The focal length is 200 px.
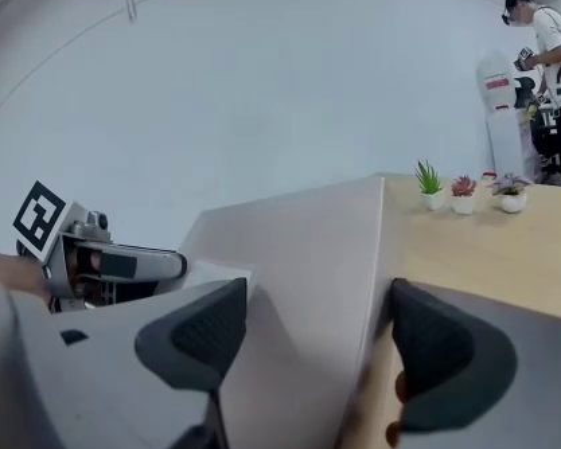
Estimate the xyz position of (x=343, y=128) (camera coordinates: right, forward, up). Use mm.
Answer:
(312, 911, 484)

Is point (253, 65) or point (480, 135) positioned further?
point (480, 135)

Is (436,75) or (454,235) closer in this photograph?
(454,235)

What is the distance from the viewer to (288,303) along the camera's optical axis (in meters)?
0.097

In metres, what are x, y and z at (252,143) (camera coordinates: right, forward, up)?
(-0.140, 0.894, 0.369)

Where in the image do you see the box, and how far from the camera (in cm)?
[293,265], 10.5 cm

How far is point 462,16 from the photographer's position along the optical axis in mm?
680

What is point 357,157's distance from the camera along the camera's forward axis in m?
0.962

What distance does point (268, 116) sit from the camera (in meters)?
0.865

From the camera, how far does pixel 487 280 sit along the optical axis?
0.642 ft

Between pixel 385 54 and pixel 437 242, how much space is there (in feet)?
3.819

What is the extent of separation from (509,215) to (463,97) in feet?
4.633

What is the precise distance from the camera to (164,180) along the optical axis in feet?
2.979

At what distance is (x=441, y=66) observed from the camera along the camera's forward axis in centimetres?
82.9

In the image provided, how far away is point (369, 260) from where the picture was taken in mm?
80

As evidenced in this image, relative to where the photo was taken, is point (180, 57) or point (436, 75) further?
point (436, 75)

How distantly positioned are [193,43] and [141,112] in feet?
1.346

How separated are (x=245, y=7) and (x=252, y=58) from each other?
0.320 metres
